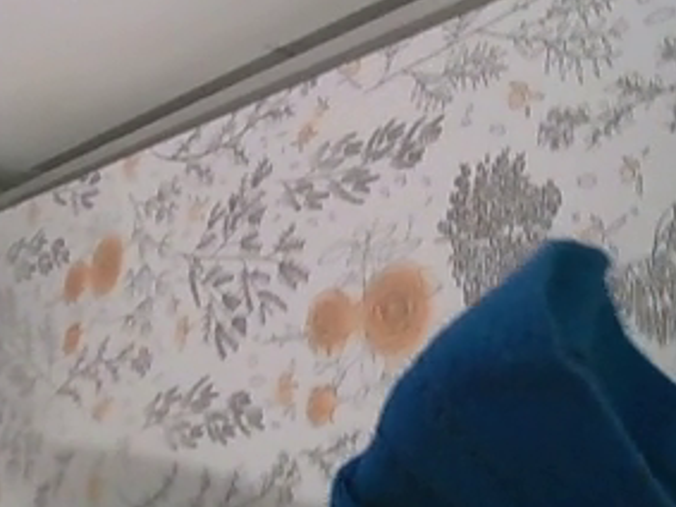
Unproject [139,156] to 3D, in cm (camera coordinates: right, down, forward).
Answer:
(-12.5, -6.1, 59.8)

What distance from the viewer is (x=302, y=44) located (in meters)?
0.525

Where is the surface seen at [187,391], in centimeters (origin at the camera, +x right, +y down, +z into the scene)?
(-8.0, 7.3, 50.2)

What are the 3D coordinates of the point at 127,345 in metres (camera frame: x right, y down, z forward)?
(-0.124, 0.054, 0.557)

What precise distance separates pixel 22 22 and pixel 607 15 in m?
0.330

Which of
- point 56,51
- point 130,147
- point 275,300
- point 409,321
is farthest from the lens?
point 130,147

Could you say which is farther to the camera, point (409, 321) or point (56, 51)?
point (56, 51)

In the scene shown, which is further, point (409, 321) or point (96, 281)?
point (96, 281)

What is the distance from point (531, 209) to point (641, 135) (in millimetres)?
50

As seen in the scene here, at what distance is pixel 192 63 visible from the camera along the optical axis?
1.828 ft

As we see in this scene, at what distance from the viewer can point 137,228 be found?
0.580 metres

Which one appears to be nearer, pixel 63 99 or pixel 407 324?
pixel 407 324

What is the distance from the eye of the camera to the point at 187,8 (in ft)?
1.621

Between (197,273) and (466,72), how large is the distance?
0.199m

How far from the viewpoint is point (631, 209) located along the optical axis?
0.324 meters

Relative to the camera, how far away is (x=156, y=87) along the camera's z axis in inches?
23.50

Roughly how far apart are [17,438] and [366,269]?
34.2 cm

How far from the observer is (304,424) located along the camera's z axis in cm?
42.6

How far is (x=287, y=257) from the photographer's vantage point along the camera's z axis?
461mm

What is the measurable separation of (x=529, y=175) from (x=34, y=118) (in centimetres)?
42.8

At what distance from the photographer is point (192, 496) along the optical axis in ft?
1.567

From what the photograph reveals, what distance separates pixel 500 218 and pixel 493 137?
0.115ft

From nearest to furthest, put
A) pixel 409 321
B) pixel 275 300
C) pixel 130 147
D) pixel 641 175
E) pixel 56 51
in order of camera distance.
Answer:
pixel 641 175 < pixel 409 321 < pixel 275 300 < pixel 56 51 < pixel 130 147
